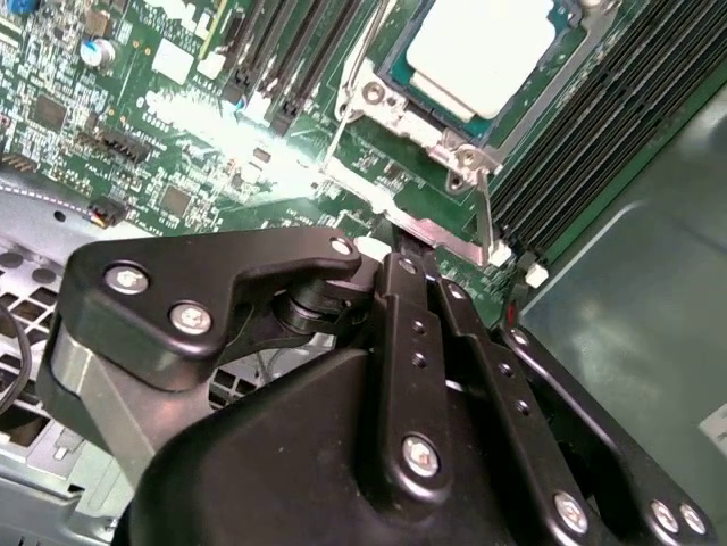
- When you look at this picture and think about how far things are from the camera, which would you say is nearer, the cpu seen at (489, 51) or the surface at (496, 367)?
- the surface at (496, 367)
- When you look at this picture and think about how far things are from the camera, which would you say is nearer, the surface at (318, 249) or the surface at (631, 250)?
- the surface at (318, 249)
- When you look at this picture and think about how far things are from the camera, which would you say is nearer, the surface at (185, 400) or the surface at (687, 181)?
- the surface at (185, 400)
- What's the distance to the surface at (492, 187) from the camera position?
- about 194mm
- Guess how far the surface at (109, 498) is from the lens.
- about 172mm
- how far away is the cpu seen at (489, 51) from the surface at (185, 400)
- about 155mm
